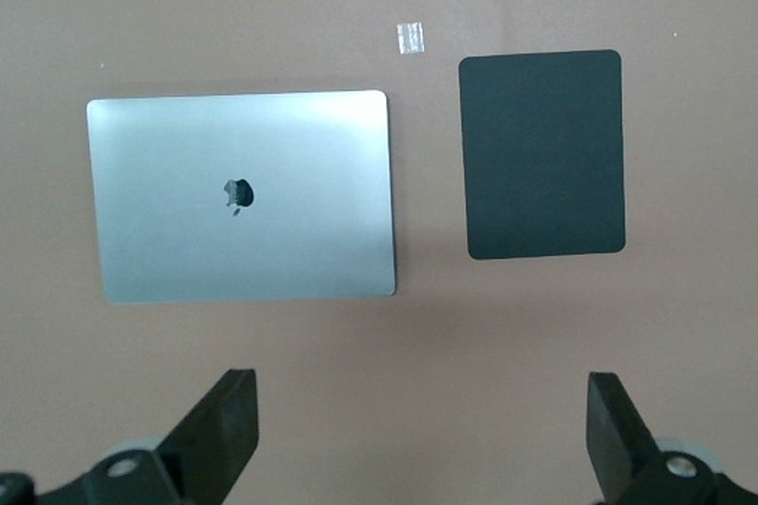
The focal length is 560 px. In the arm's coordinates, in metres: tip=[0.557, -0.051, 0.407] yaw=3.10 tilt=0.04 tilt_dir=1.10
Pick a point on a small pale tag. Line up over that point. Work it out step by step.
Small pale tag: pixel (410, 38)
Spot straight below the gripper: (455, 184)
Error right in the picture ≈ -0.042 m
Error up in the picture ≈ 0.146 m
Picture right, in the arm's axes = (cos(yaw), sin(yaw)) = (cos(3.10), sin(3.10)) = (-0.999, 0.042)
Picture up, in the arm's axes = (-sin(yaw), cos(yaw)) = (-0.042, -0.999)
Move = error right × picture right + error up × picture up = -0.042 × (-0.999, 0.042) + 0.146 × (-0.042, -0.999) = (0.036, -0.148) m
New position = tip + move = (0.557, -0.051) + (0.036, -0.148) = (0.593, -0.199) m
Length of the move = √(0.036² + (-0.148)²) = 0.152 m
Lined up before moving (within 0.02 m)? 0.152 ≥ 0.02, so no
